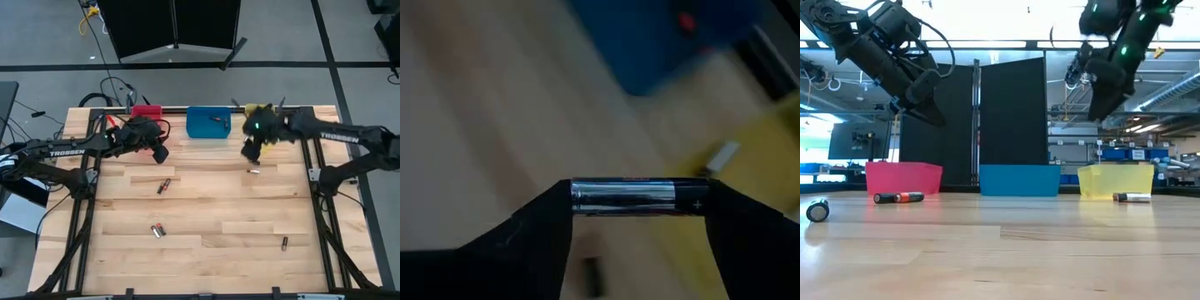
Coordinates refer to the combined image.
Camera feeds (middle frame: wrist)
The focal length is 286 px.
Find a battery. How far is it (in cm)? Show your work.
Position in the image: (638, 197)
Edges: (571, 196), (708, 196)
Span in pixels = 708 − 571 = 137 px
Real span ≈ 4.5 cm
Depth = focal length × real span ÷ span in pixels = 286 × 4.5 ÷ 137 = 9.4 cm
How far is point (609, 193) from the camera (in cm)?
9.1
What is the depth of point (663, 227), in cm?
25.5
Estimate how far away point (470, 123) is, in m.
0.254
